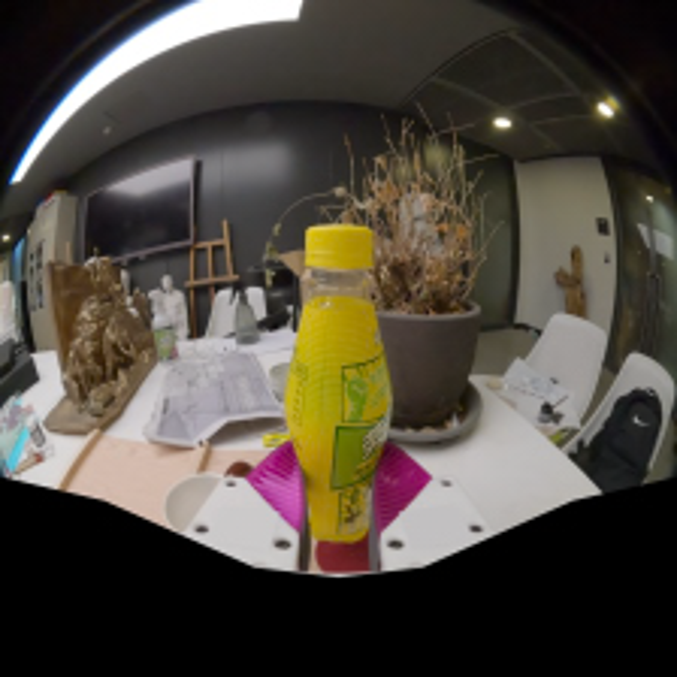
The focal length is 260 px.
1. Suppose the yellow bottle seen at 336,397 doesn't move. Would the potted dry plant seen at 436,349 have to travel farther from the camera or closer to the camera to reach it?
Closer
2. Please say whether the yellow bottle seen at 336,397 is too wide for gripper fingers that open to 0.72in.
Yep
